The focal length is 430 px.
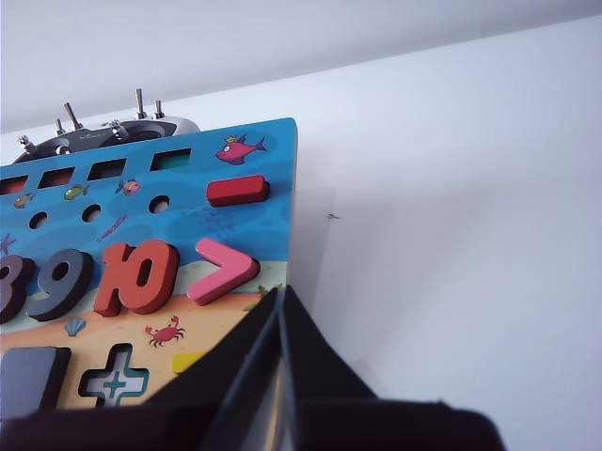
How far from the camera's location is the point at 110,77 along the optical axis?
23.26 inches

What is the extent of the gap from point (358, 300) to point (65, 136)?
0.959 ft

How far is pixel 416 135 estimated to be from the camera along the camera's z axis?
1.125ft

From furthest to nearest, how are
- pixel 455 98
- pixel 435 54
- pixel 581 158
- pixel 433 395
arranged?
1. pixel 435 54
2. pixel 455 98
3. pixel 581 158
4. pixel 433 395

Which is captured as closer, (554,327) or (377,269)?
(554,327)

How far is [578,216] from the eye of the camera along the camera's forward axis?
23.8 centimetres

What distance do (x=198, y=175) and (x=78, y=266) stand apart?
0.08 meters

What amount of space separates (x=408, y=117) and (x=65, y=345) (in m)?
0.30

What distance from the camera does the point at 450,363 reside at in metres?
0.19

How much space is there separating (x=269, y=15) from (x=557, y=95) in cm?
33.4

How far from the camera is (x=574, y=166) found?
0.27 m

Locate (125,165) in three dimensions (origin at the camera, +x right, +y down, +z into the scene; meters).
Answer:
(-0.114, -0.037, 0.272)

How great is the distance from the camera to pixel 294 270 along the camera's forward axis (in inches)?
10.01

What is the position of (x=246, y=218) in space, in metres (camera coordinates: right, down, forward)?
(-0.031, -0.003, 0.225)

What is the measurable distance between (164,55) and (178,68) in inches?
0.87

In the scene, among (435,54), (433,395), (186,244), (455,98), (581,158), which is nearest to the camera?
(433,395)

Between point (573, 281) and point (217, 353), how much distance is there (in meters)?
0.19

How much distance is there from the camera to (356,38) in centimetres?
52.3

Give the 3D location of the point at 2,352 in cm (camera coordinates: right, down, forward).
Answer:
(-15.6, 6.6, 22.0)

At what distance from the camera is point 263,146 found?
0.823 ft

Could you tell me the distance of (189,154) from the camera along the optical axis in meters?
0.27

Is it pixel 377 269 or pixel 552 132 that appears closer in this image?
pixel 377 269

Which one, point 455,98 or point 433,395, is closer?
point 433,395
